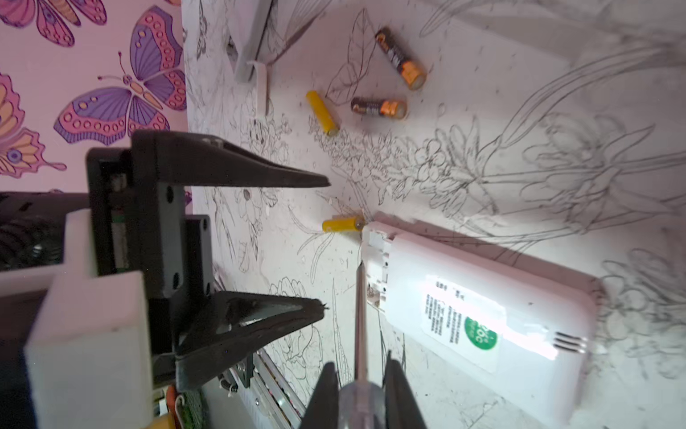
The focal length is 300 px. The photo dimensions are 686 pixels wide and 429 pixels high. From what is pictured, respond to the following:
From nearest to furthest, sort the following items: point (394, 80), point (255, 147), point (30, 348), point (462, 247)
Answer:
1. point (30, 348)
2. point (462, 247)
3. point (394, 80)
4. point (255, 147)

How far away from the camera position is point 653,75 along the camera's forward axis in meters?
0.094

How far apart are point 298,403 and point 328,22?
0.354 m

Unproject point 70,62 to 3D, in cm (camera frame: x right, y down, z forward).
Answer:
(-48.9, -25.7, 56.6)

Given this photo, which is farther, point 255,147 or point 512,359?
point 255,147

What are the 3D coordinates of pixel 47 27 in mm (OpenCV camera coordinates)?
(-506, -302, 540)

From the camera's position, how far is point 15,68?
1.741ft

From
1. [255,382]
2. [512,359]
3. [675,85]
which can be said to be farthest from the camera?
[255,382]

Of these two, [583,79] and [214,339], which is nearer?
[583,79]

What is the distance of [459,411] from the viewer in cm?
17.3

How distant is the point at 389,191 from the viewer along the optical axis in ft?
0.648

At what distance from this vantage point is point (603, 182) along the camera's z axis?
0.108 metres

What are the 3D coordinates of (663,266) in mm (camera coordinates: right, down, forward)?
(110, 16, 97)

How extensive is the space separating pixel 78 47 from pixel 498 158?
2.441 feet

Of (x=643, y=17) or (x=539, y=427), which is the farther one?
(x=539, y=427)

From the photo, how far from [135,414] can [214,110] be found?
0.477 m

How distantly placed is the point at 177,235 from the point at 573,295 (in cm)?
17.5

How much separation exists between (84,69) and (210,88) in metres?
0.286

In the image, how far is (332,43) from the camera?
0.230m

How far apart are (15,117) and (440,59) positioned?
0.726 m

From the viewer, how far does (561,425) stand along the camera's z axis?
11.9 centimetres

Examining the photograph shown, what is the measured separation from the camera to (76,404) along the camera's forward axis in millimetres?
72

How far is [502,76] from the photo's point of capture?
0.435ft
